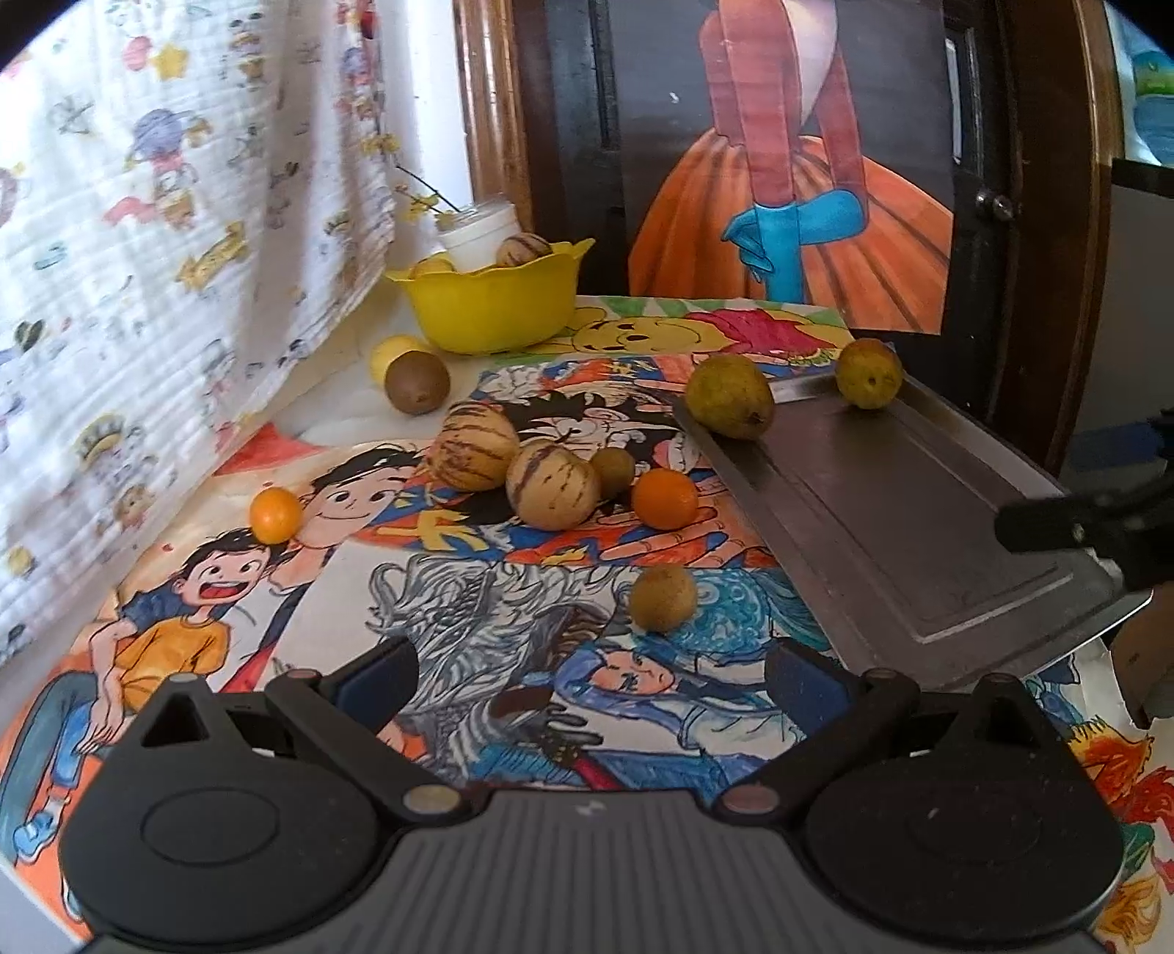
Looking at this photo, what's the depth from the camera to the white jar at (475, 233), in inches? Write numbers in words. nineteen inches
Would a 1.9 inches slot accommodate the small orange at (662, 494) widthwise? yes
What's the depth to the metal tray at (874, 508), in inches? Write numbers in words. eleven inches
